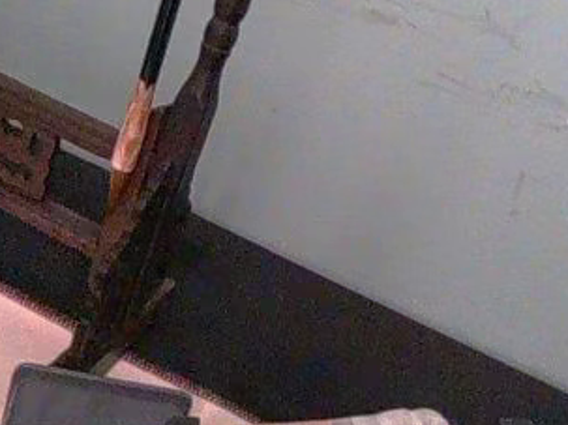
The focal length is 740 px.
Need depth of the surface at [402, 289] from the camera. Roughly is fine. Reply in plain English.
It's about 47 cm away.

distance camera the surface at [428, 279]
Roughly is fine. Reply in plain English.
Its depth is about 46 cm.

What is the distance between the camera and the surface at [450, 246]? Roughly is fine. Reply in plain English.
Depth: 45 cm.

Tell me the distance between the surface at [428, 279] and the surface at [390, 150]. Roughly is fine. Reply in plain English.
Best guess: 9 cm.

